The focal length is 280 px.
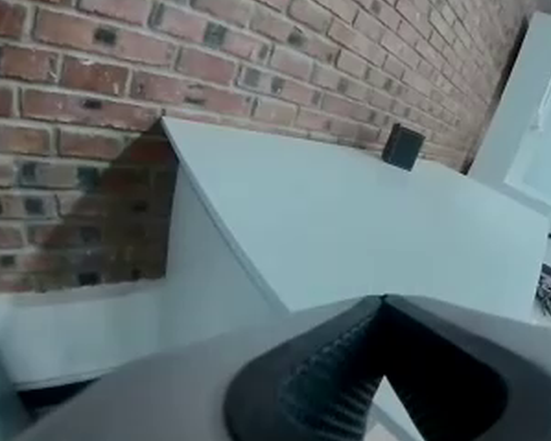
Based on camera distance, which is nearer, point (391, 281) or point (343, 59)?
point (391, 281)

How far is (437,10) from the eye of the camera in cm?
66.1

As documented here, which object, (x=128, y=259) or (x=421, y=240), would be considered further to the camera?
(x=128, y=259)

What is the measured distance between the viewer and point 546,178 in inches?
71.22

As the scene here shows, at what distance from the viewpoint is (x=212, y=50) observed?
48.0cm

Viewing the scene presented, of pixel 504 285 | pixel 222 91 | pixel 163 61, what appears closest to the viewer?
pixel 504 285

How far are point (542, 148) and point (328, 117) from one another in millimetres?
2644

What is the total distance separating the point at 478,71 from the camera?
1.021 meters

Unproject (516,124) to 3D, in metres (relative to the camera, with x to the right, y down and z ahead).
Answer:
(1.432, -0.548, 1.174)

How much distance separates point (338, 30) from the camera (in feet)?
1.856

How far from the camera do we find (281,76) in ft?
1.899

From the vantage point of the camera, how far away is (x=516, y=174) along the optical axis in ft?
4.865

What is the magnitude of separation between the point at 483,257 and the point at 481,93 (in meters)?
1.379

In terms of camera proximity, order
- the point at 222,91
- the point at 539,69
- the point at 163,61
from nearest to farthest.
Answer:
1. the point at 163,61
2. the point at 222,91
3. the point at 539,69

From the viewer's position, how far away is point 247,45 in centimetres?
50.2

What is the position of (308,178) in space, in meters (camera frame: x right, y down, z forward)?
(0.055, -0.073, 0.479)

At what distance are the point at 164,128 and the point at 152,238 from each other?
10.52 inches

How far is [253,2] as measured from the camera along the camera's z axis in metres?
0.451

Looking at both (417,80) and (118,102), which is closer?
(118,102)

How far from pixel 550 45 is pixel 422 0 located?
1253mm

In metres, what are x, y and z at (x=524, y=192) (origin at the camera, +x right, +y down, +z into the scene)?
(1.467, -0.108, 1.218)

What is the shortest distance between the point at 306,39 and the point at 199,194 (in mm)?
454

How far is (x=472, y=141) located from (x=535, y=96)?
0.508 meters
